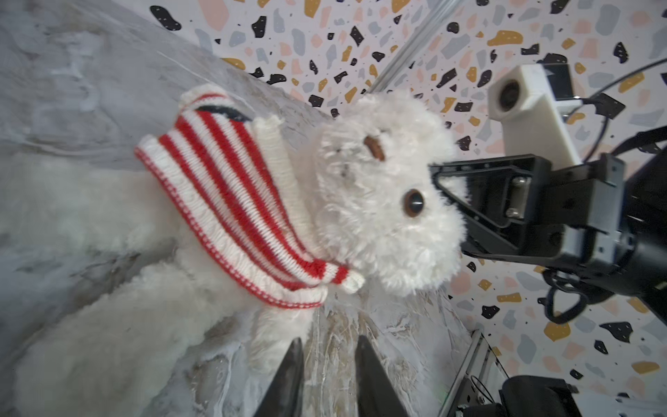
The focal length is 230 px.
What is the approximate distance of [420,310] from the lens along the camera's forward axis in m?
0.478

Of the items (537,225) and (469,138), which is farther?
(469,138)

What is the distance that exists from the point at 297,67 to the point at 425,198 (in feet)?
2.046

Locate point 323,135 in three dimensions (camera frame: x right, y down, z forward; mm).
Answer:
(-3, -45, 134)

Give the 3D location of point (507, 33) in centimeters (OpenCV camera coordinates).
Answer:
(46.0, -45.0, 60.6)

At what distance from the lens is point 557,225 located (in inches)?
5.44

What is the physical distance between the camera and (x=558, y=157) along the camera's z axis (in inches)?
6.69

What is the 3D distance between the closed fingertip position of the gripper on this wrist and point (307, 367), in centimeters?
19.1

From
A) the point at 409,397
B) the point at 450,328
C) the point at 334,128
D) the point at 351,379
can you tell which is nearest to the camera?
the point at 334,128

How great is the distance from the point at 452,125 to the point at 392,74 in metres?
0.251

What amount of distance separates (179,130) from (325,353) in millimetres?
257

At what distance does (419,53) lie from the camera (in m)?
0.725

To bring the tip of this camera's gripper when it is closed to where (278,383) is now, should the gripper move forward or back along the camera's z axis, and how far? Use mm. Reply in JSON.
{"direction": "back", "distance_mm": 23}

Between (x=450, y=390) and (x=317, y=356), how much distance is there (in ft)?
0.958

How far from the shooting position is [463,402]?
39.4 centimetres

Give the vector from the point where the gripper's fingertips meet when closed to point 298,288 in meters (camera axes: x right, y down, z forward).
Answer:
(-0.020, -0.008, 0.064)

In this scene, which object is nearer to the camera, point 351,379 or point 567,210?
point 567,210

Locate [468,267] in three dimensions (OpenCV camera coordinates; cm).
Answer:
(38.7, 12.5, 64.9)

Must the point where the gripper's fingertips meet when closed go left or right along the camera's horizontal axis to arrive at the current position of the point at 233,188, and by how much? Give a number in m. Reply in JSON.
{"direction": "left", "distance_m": 0.059}

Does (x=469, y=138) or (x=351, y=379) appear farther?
(x=469, y=138)

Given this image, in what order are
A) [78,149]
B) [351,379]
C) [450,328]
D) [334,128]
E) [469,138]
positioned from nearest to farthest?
[334,128] → [78,149] → [351,379] → [450,328] → [469,138]

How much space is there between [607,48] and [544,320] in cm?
58.3

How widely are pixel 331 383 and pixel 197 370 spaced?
144mm

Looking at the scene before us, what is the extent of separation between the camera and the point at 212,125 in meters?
0.157

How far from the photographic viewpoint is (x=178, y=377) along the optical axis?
18.1 centimetres

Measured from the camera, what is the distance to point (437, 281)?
0.540ft

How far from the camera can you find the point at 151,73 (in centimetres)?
33.8
